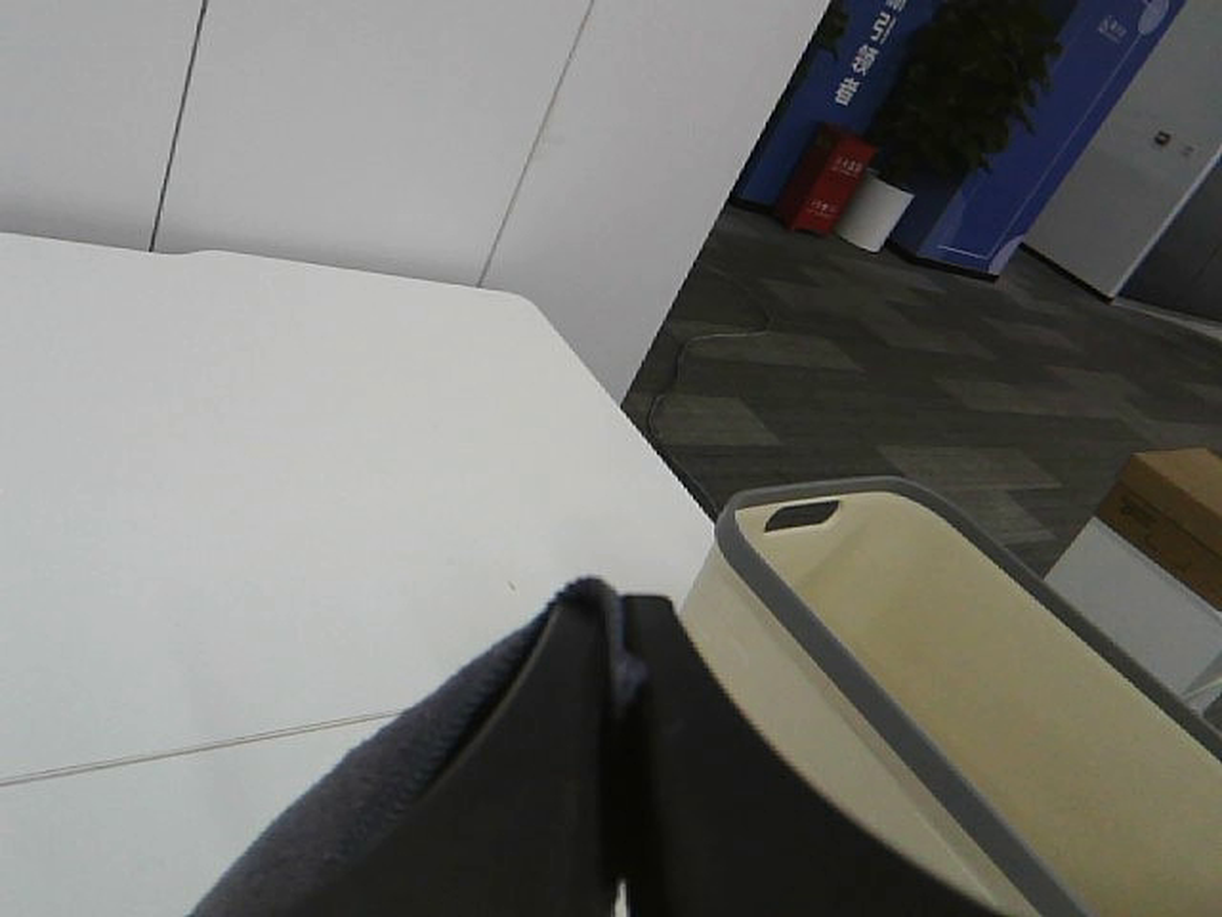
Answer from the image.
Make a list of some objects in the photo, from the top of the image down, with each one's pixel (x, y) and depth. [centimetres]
1. green potted plant: [978, 67], 471.7 cm
2. blue banner: [846, 90], 488.0 cm
3. red box: [827, 174], 490.7 cm
4. white plant pot: [875, 209], 515.2 cm
5. blue banner: [978, 222], 544.9 cm
6. brown cardboard box: [1167, 505], 167.3 cm
7. beige plastic bin: [913, 671], 69.9 cm

